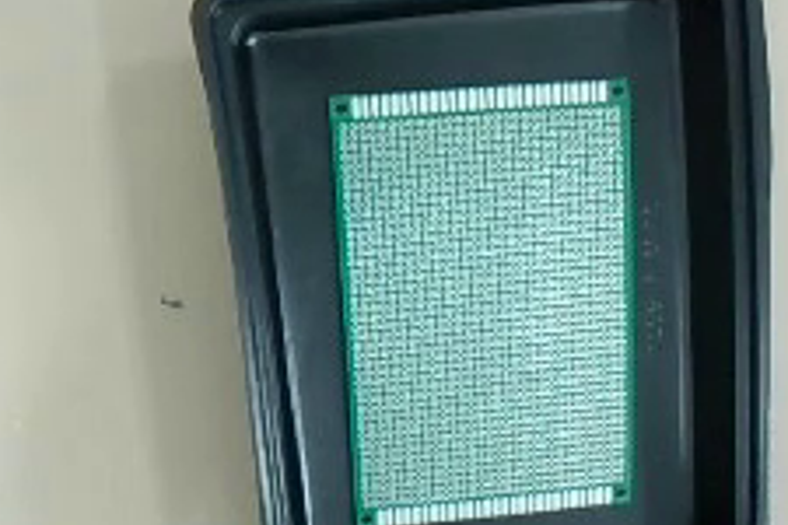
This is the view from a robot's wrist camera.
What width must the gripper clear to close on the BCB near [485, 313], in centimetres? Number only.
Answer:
7.9
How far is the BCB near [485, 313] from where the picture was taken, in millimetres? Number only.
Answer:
330
